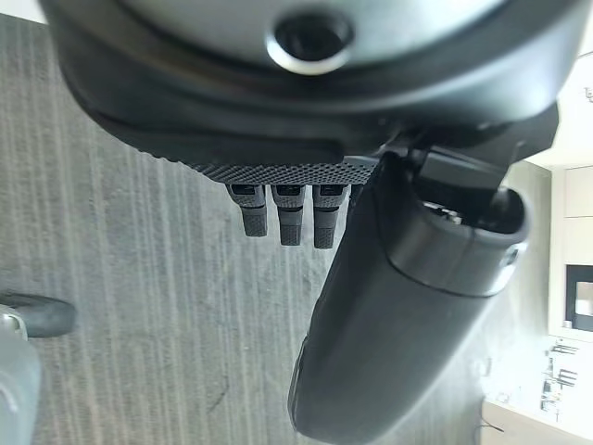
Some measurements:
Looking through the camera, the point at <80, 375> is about 0.50 meters away.
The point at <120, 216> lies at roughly 0.52 meters from the camera.
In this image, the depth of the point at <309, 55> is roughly 0.04 meters.
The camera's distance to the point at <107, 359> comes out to 0.52 meters.
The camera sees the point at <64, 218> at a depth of 0.48 meters.
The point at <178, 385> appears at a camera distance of 0.59 meters.
